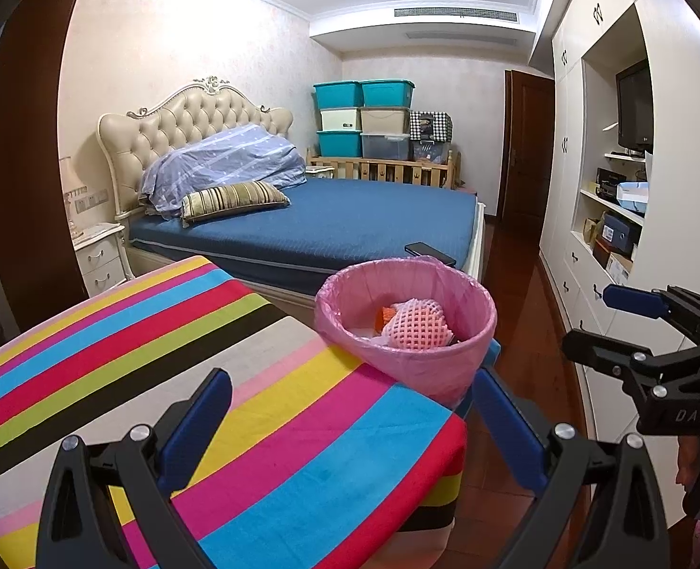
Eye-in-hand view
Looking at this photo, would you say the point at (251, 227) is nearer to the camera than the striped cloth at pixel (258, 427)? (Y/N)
N
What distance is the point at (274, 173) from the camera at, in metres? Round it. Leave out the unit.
1.98
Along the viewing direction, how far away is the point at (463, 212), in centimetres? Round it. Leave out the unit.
147
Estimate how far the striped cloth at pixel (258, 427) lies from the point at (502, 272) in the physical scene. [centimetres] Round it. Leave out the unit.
250
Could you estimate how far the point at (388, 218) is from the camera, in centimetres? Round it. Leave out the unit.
128
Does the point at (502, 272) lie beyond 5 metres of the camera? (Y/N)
N
